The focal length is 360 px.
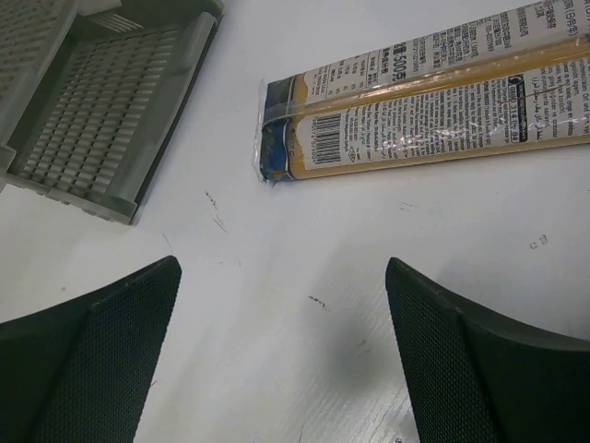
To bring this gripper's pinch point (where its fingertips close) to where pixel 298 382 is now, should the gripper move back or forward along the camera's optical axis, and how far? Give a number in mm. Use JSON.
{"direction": "forward", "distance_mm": 60}

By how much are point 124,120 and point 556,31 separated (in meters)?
0.379

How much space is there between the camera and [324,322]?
0.698ft

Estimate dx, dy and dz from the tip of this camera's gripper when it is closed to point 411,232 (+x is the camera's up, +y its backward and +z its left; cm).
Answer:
(1.3, -5.5, -7.2)

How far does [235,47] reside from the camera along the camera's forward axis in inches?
13.59

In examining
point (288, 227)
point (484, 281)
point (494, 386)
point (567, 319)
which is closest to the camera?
point (494, 386)

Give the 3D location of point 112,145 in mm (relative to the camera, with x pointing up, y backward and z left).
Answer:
(85, -386, 195)

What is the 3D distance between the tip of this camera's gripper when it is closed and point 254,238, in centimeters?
11.2

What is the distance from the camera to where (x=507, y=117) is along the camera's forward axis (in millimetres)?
180

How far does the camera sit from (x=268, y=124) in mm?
256

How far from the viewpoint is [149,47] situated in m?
0.420

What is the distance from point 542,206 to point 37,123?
60.0cm

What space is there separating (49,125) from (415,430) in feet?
1.809

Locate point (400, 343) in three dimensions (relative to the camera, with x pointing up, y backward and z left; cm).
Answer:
(-4.2, -12.7, -3.7)

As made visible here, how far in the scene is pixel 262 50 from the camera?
0.323 m

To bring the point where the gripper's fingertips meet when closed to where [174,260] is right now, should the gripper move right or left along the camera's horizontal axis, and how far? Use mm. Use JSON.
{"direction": "left", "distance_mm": 42}

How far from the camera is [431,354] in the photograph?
0.098 m

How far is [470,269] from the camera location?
183 mm

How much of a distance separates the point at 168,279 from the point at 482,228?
6.10 inches

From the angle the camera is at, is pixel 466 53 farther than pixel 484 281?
Yes

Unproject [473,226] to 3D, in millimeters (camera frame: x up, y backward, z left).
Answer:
(-1, -189, -94)

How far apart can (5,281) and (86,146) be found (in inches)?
7.47

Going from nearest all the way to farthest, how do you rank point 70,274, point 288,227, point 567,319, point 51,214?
point 567,319 → point 288,227 → point 70,274 → point 51,214

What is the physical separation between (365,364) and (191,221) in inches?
7.03

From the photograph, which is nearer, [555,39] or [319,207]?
[555,39]

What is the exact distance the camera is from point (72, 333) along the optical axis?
79 mm
